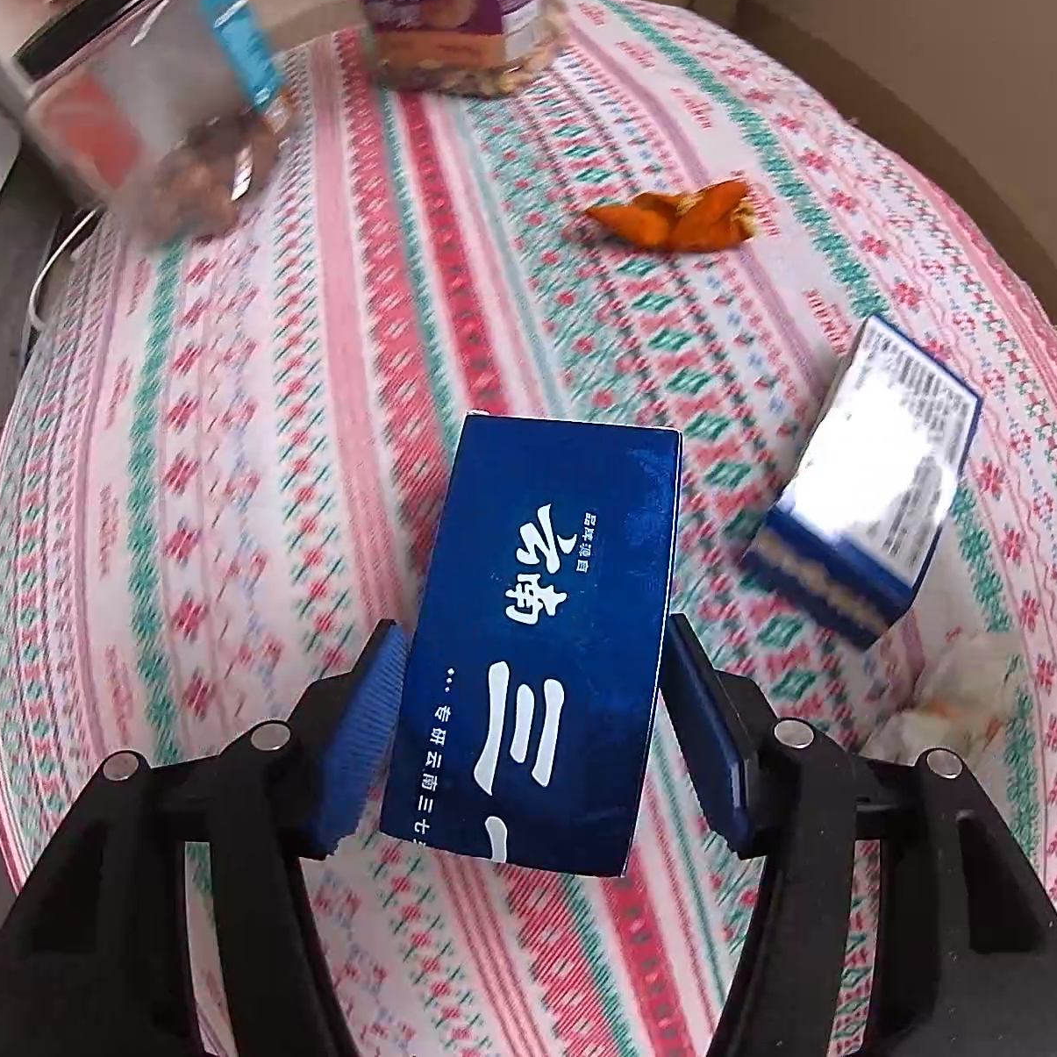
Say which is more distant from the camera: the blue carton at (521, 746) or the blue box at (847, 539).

the blue box

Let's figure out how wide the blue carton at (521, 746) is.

52mm

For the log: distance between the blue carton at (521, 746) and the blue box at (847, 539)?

109mm

